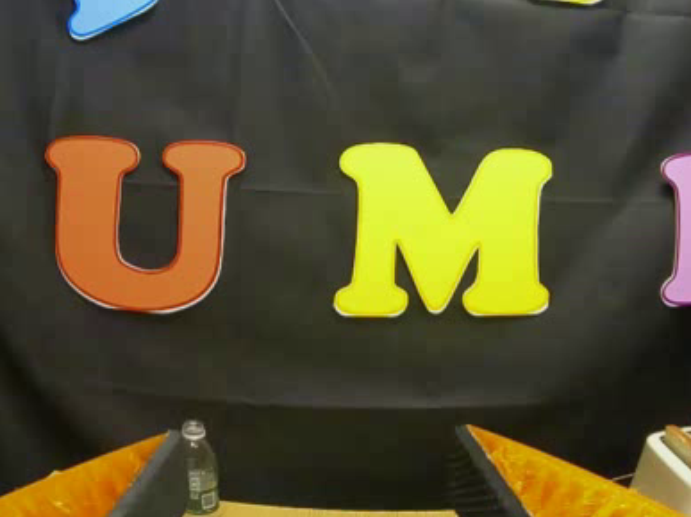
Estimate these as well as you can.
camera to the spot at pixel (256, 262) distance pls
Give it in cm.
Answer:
about 79.1 centimeters
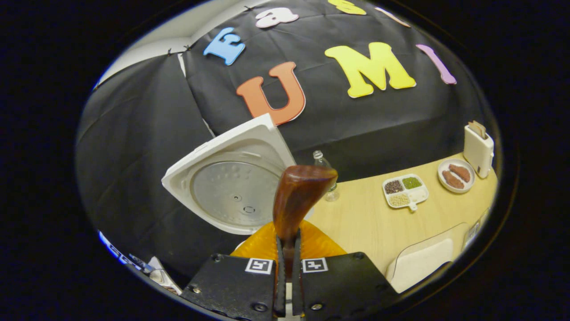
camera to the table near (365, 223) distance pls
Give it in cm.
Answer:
about 34.8 centimeters
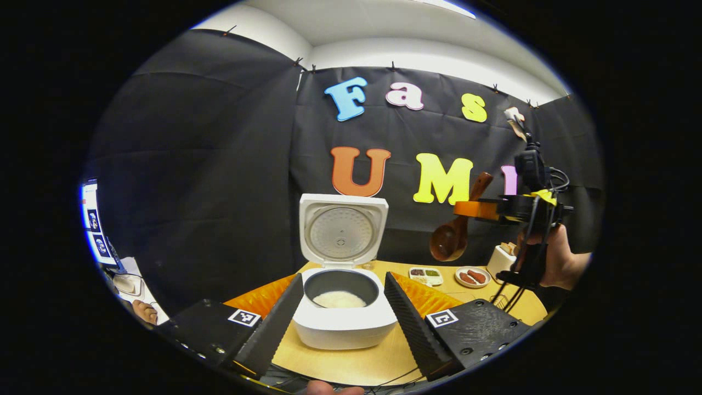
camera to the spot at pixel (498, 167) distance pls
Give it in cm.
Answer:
about 68.1 centimeters
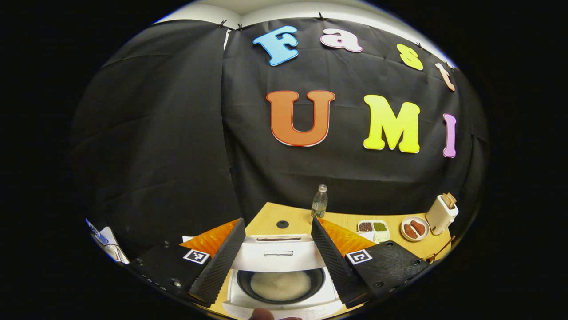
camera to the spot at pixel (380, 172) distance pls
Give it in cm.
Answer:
about 54.3 centimeters
